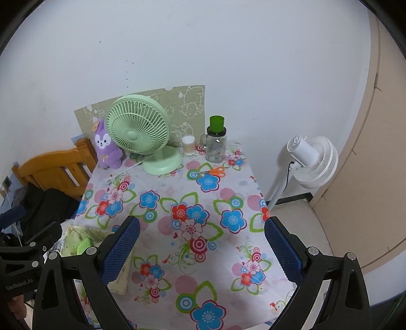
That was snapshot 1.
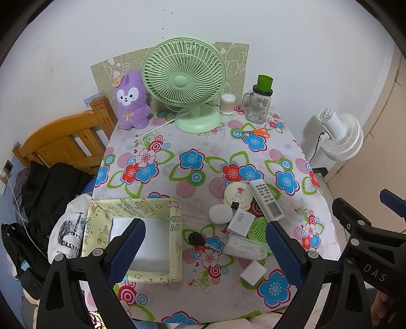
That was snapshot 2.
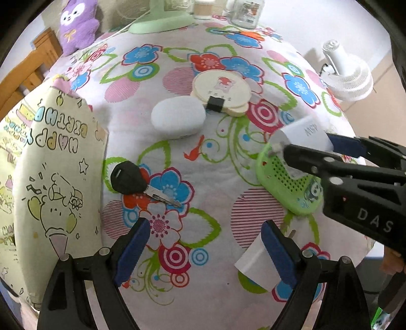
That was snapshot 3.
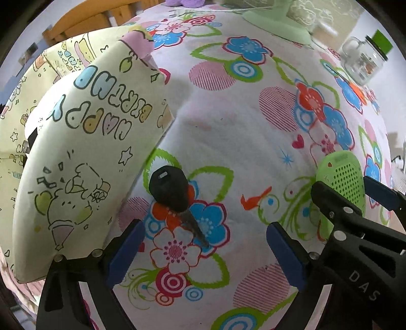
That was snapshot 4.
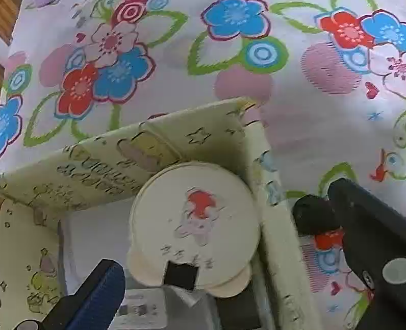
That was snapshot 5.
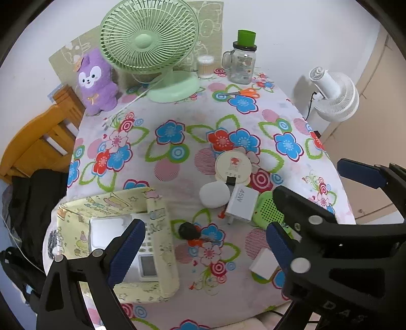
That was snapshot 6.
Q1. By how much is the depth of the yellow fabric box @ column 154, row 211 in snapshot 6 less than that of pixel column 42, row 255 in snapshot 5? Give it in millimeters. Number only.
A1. 33

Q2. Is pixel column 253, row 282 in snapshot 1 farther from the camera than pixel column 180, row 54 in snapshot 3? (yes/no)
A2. yes

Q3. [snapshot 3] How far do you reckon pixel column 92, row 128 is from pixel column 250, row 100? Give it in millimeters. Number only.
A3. 184

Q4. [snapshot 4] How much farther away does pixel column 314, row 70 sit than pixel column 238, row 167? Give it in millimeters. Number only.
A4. 37

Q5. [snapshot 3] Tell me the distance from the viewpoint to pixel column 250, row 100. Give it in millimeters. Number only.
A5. 178

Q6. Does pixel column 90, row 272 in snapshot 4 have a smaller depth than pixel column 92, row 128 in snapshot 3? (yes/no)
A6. yes

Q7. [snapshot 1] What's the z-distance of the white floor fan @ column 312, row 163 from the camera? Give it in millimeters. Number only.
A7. 627

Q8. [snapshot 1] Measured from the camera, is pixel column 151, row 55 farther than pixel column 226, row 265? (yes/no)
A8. yes

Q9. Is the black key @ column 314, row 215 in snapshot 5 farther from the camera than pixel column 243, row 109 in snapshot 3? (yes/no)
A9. yes

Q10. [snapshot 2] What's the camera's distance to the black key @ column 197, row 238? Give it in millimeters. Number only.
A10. 329

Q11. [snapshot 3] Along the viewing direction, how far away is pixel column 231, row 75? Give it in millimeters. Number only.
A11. 178

